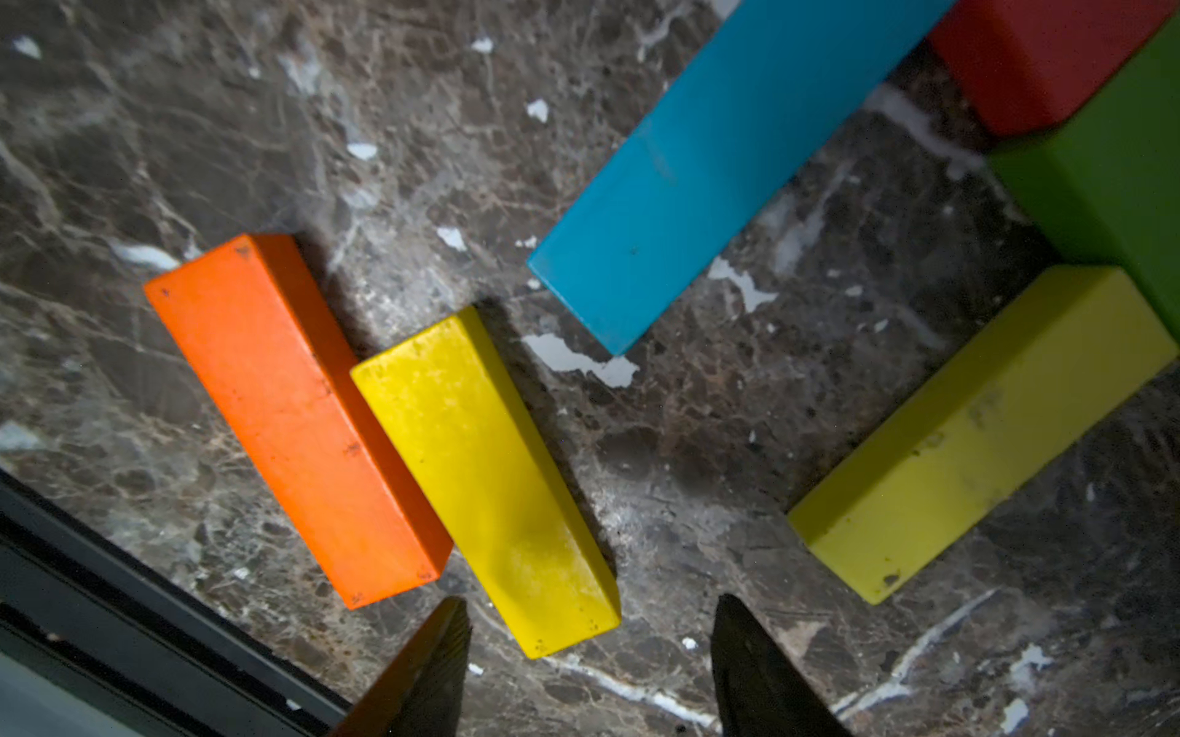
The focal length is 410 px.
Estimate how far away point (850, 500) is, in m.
0.106
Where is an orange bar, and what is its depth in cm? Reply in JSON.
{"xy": [293, 415], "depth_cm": 9.8}
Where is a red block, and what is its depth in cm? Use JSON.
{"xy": [1046, 64], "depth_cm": 7.8}
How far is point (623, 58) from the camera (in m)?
0.092
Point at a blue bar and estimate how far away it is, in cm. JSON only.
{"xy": [715, 158], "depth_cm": 8.4}
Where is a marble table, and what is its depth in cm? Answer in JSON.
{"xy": [191, 128], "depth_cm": 9.5}
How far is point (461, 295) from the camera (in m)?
0.106
